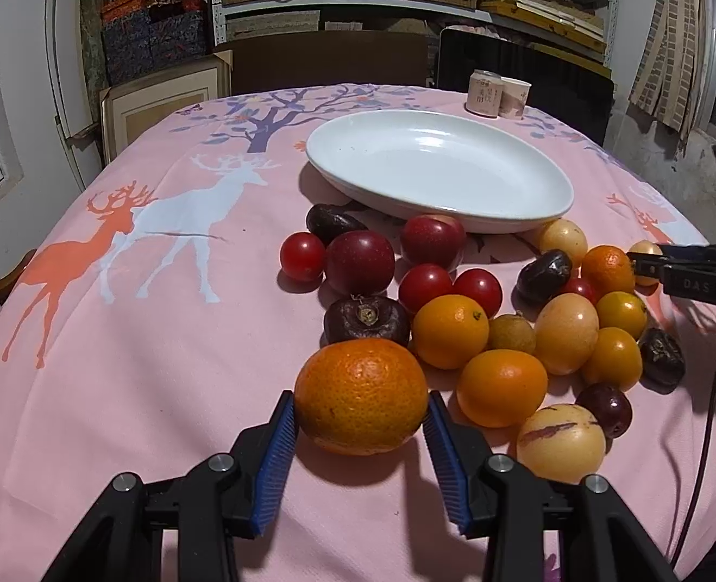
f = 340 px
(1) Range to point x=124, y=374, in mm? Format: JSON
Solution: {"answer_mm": 141}
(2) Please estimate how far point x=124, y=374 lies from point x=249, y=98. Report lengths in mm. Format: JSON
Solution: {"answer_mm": 630}
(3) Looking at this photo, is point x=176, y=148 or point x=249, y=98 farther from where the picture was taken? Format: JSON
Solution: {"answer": "point x=249, y=98"}
